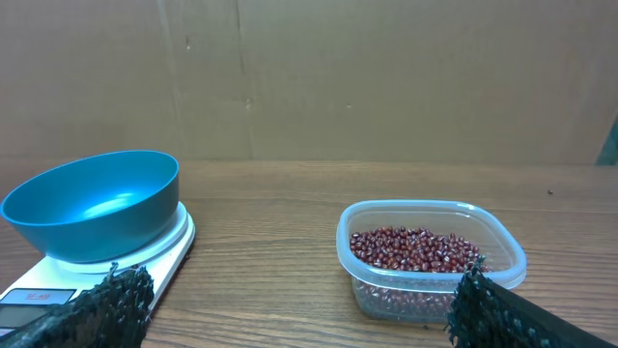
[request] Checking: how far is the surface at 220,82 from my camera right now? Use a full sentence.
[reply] Looking through the camera, the surface at 220,82 is about 58.3 cm away.
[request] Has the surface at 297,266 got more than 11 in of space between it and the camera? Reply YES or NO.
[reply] YES
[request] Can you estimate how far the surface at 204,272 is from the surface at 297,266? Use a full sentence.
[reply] As the crow flies, the surface at 297,266 to the surface at 204,272 is 10.7 cm.
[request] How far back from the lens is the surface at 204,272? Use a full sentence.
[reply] The camera is separated from the surface at 204,272 by 35.7 cm.
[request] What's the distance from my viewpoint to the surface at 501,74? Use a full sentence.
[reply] In camera coordinates, the surface at 501,74 has a depth of 53.9 cm.
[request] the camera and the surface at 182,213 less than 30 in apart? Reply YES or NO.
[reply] YES
